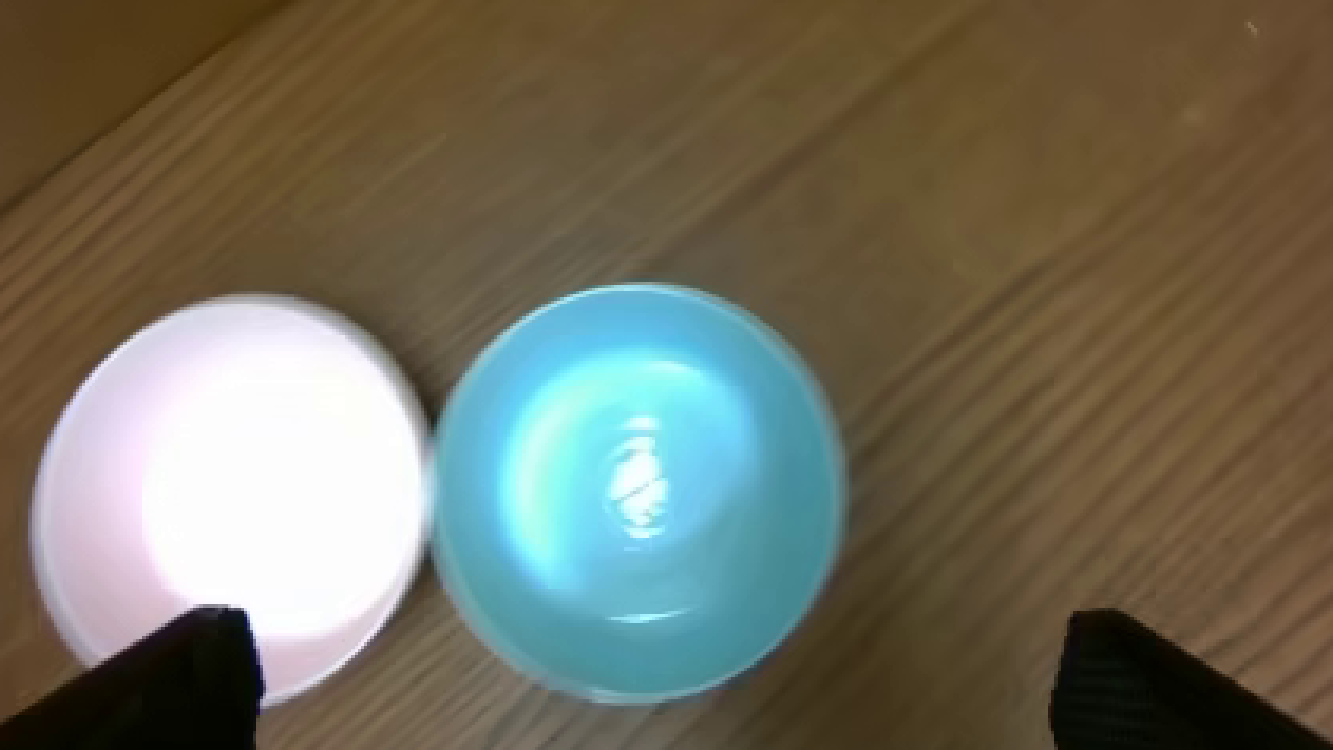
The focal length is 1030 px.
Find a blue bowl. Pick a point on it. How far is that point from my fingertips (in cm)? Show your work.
Where the fingertips would meet: pixel (637, 670), depth ≈ 9.5 cm
Blue bowl: pixel (638, 435), depth ≈ 34.6 cm
Ahead = object depth - fingertip depth = 34.6 - 9.5 = 25.1 cm
Right of the fingertips ≈ 0.0 cm
Down from the fingertips ≈ 1.3 cm
Distance = √(ahead² + right² + down²) = √(25.1² + 0.0² + 1.3²) = 25.1 cm
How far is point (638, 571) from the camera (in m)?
0.337
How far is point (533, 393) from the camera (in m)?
0.335
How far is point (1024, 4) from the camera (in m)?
0.375
